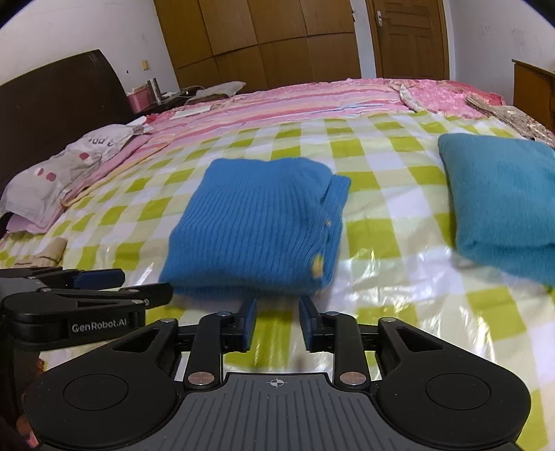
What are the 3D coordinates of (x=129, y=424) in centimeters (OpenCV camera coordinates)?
(-3.1, 3.8, 3.7)

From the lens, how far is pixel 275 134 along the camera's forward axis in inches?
22.08

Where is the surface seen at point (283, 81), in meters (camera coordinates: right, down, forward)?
(0.047, -1.424, 2.018)

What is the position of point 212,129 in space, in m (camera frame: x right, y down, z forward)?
(-0.214, -0.362, 0.775)

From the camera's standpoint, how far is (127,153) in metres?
0.83

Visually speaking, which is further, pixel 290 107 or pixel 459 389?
pixel 290 107

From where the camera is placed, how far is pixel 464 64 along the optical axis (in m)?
1.73

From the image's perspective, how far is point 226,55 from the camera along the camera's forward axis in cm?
187.0

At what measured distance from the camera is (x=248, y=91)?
2096 millimetres

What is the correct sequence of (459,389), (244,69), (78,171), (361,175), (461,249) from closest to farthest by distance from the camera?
1. (459,389)
2. (461,249)
3. (361,175)
4. (78,171)
5. (244,69)

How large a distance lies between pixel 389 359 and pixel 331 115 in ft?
2.23

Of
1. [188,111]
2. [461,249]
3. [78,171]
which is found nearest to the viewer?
[461,249]

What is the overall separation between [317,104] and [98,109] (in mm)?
1216

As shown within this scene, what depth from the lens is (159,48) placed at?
170.7cm

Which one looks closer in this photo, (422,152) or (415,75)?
(422,152)

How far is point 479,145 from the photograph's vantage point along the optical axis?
0.25m

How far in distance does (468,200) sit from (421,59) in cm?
299.8

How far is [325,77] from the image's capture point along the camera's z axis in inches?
77.00

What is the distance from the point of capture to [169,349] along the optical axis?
72 millimetres

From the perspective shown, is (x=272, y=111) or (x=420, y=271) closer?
(x=420, y=271)

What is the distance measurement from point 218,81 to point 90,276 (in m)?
2.44

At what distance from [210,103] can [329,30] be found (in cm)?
138.9

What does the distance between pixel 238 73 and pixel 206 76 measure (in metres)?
0.32
